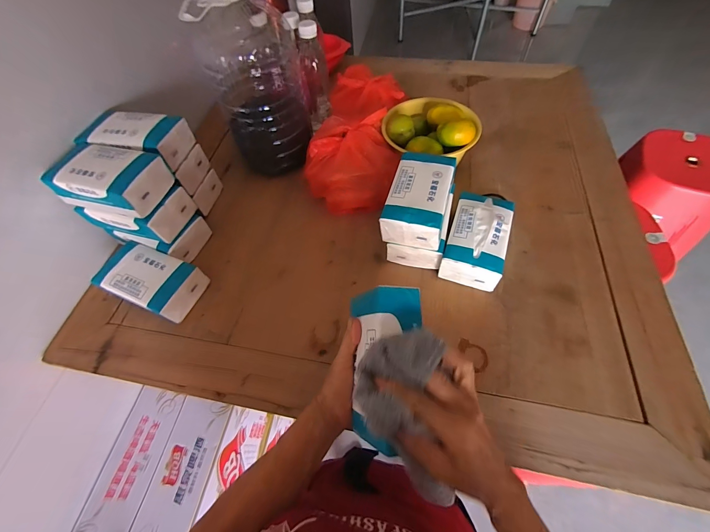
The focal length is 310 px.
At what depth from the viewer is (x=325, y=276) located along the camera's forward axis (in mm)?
545

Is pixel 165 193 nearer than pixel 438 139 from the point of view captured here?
Yes

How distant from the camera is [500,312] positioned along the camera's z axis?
18.88 inches

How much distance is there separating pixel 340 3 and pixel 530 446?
8.258 ft

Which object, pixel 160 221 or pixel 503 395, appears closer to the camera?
pixel 503 395

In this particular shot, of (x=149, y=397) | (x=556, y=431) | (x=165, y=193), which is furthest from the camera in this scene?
(x=149, y=397)

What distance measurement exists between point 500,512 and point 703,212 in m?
1.182

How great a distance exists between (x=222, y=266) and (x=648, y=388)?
0.671 metres

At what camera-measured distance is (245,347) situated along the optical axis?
18.96 inches

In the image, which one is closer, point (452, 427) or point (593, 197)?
point (452, 427)

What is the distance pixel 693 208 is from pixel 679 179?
103 millimetres

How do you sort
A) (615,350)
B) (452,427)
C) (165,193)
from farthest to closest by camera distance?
(165,193) > (615,350) > (452,427)

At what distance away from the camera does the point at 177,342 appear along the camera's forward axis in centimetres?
49.2

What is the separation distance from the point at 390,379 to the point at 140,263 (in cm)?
46.7

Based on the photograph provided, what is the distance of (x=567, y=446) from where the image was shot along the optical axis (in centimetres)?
39.0

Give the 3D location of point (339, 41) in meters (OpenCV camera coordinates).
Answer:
(-0.043, -0.621, 0.856)

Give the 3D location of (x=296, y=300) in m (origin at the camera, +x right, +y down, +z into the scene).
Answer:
(-0.100, 0.059, 0.521)

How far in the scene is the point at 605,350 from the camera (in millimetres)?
446

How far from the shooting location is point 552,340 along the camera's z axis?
45.8cm

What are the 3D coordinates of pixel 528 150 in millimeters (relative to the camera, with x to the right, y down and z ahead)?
(374, -248, 665)

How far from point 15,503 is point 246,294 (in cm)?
49.8

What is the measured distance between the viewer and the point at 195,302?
20.69 inches

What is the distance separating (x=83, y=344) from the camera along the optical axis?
0.506m
